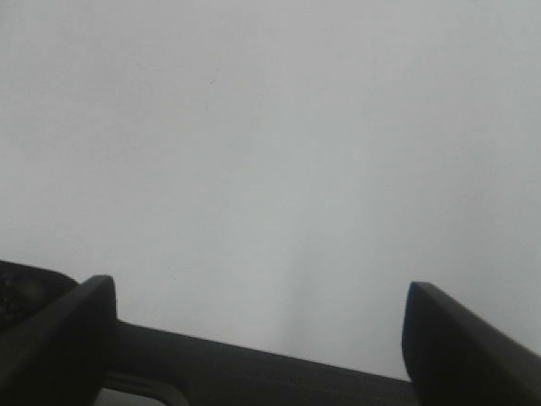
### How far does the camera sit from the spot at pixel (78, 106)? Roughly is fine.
About 35 centimeters

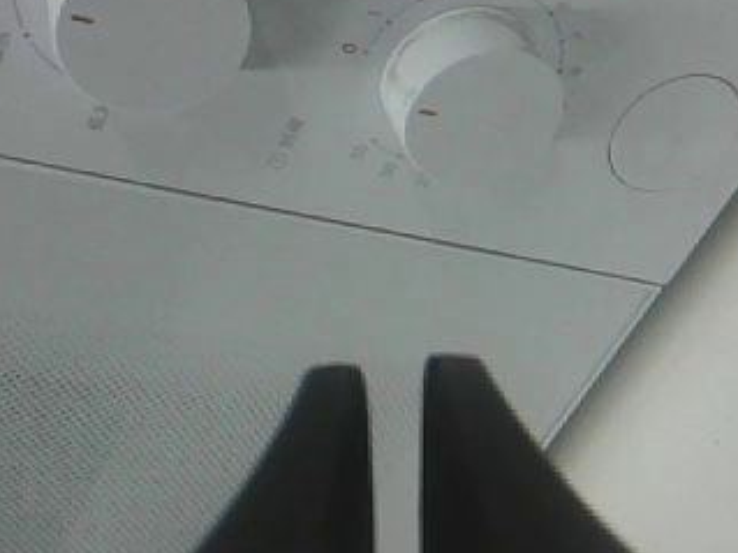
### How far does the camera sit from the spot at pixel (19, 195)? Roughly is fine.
About 25 centimeters

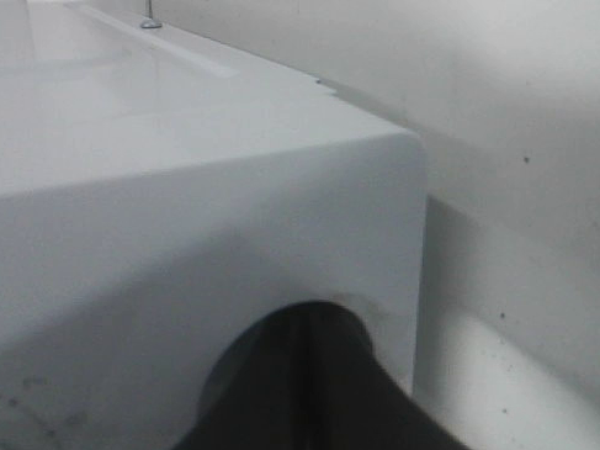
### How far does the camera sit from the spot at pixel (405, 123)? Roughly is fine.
About 14 centimeters

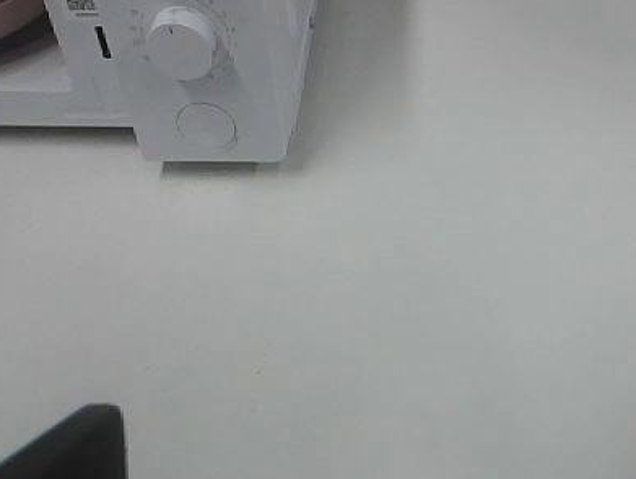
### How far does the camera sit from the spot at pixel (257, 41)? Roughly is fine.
About 46 centimeters

